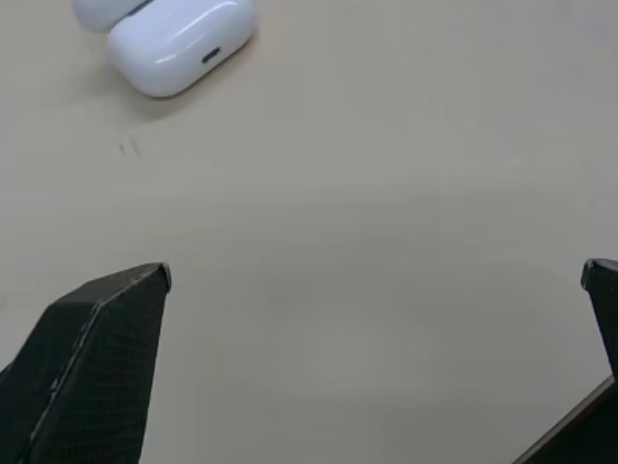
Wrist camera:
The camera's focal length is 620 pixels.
the spot at (112, 430) depth: 7.4 cm
the spot at (214, 14) range from camera: 20.6 cm
Euclidean distance the spot at (123, 170) to the spot at (214, 14): 6.0 cm
the spot at (91, 399) depth value: 6.8 cm
range the spot at (126, 329) to the spot at (228, 78): 14.6 cm
the spot at (126, 329) range from camera: 8.1 cm
